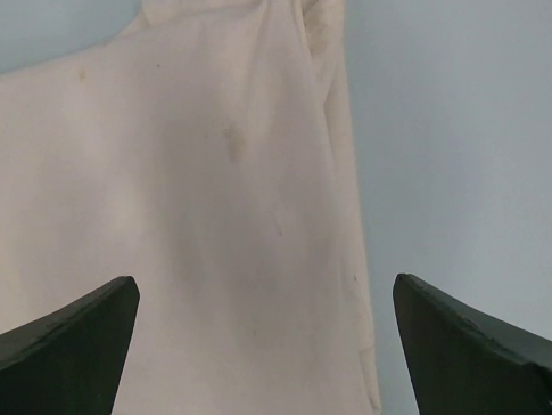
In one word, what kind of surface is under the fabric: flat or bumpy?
Flat

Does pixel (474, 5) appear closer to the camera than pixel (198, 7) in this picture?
yes

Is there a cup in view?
No, there isn't.

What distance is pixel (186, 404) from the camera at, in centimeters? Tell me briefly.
25.0 cm.

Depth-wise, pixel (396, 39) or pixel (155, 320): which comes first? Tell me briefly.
Pixel (396, 39).

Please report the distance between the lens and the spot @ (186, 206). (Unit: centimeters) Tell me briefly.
Estimated at 24.1 cm.

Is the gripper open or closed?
It is open.

